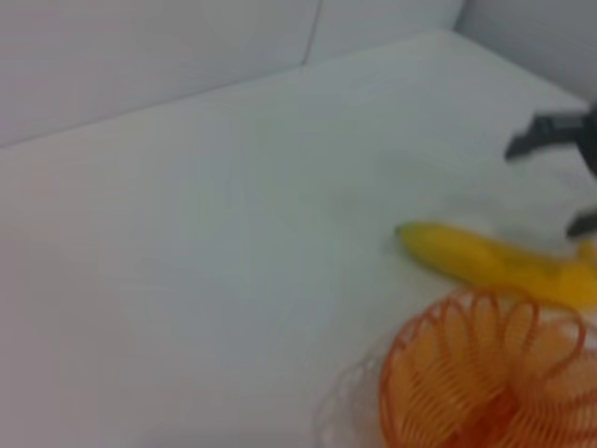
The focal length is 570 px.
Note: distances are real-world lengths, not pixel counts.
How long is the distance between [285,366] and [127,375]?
0.091 meters

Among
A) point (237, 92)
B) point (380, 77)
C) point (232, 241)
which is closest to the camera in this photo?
point (232, 241)

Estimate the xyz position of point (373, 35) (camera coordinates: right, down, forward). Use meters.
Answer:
(0.106, -0.249, 0.745)

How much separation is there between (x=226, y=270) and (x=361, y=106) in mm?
313

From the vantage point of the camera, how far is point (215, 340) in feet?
1.132

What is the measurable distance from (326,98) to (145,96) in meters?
0.207

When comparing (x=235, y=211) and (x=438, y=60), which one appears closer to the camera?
(x=235, y=211)

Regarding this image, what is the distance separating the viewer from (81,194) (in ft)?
1.365

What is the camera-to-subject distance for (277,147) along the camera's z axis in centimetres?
52.5

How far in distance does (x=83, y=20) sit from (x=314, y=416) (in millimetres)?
319

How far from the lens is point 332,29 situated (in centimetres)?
66.4

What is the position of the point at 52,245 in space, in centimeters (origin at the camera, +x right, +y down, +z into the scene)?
(-15.6, 1.2, 37.4)

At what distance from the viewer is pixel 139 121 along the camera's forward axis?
0.504m

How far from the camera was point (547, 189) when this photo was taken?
1.912 ft

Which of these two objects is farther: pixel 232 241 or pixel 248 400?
pixel 232 241

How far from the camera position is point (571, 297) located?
1.369 feet

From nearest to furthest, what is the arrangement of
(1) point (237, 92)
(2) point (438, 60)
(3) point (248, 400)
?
(3) point (248, 400), (1) point (237, 92), (2) point (438, 60)

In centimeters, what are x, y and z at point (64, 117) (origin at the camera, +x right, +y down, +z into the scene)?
(-18.1, -8.8, 45.7)

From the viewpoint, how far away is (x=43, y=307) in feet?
1.102

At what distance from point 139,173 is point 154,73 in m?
0.104

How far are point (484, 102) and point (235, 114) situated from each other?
1.126 ft

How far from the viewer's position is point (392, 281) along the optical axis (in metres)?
0.422

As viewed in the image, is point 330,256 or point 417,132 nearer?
point 330,256
